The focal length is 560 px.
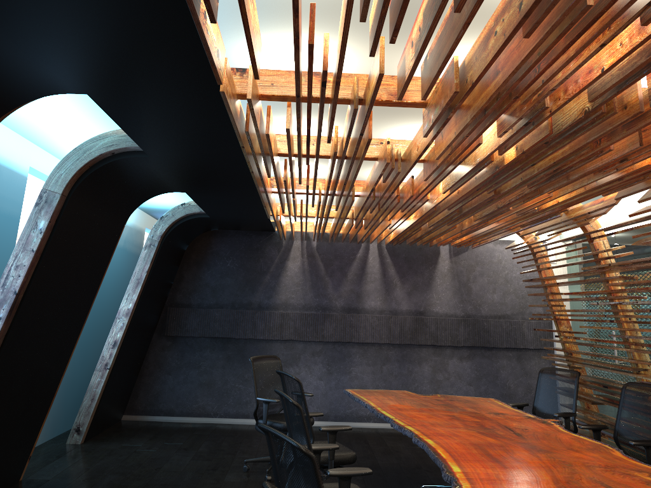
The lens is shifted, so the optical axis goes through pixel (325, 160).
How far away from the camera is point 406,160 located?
4674 millimetres

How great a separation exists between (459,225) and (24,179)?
5.54 meters

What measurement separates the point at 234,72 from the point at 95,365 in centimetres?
723

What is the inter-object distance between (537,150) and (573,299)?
3722 mm

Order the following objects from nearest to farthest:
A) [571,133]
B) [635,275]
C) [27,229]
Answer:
[571,133], [27,229], [635,275]

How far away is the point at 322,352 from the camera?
30.1 feet

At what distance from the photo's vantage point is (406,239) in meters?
8.88

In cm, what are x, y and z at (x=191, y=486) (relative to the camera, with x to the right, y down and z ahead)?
(-136, 332, 568)

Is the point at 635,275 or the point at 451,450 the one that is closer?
the point at 451,450

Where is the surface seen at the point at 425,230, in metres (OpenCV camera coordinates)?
(1.44, 1.01, 8.01)

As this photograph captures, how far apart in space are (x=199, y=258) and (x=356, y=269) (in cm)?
269

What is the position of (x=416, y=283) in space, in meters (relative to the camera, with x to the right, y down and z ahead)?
(1.56, 2.09, 9.51)

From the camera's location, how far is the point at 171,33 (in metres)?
2.70

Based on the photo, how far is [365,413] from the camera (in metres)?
8.94

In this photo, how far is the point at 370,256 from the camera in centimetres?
960

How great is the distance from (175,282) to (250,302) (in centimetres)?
130

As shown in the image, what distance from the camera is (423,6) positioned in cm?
246

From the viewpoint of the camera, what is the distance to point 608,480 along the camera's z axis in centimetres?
347

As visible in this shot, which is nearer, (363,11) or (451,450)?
(363,11)

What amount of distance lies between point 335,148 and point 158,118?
1282mm

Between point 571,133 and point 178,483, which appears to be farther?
point 178,483

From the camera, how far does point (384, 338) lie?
9.23 m

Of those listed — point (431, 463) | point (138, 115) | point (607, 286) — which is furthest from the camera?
point (431, 463)
